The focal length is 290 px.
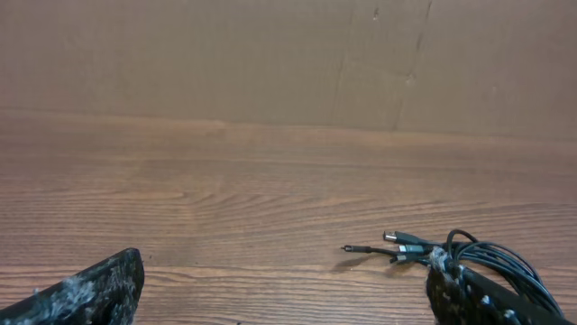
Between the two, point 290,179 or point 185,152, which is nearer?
point 290,179

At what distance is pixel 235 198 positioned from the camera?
387mm

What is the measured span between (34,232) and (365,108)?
1.816 ft

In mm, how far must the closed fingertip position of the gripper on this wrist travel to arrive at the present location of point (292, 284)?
204

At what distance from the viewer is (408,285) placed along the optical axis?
0.294 metres

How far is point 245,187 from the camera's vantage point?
411 mm

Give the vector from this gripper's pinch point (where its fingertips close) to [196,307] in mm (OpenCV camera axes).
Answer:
(-80, 91, 158)

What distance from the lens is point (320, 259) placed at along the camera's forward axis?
313 millimetres

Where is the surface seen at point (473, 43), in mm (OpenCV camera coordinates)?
(359, -232, 564)

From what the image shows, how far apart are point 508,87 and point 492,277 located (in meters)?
0.481

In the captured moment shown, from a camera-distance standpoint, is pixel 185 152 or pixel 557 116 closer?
pixel 185 152

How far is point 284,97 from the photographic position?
57.9 cm

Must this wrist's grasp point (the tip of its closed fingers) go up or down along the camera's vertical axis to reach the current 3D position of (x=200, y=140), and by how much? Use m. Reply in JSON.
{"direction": "up", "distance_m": 0.074}

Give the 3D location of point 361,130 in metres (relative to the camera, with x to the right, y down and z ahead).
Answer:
(0.152, -0.070, 0.620)

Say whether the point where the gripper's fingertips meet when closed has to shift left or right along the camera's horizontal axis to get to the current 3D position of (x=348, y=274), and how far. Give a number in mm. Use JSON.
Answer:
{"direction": "right", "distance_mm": 61}

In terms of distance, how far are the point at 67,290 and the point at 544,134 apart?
0.893 m

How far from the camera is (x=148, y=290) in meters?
0.262

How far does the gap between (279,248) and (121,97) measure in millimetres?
439

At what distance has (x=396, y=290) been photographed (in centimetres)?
28.8

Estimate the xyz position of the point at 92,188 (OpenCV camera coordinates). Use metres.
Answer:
(-0.257, 0.032, 0.379)

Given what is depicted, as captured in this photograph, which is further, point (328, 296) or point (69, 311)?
point (328, 296)

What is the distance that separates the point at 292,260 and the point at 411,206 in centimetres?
19.9

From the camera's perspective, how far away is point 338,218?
14.65 inches

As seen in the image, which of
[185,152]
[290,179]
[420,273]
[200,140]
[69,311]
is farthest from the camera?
[200,140]

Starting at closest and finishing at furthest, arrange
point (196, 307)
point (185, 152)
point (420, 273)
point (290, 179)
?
point (196, 307) < point (420, 273) < point (290, 179) < point (185, 152)

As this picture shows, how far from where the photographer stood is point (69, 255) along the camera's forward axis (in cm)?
28.7

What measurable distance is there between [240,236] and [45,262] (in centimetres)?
18.6
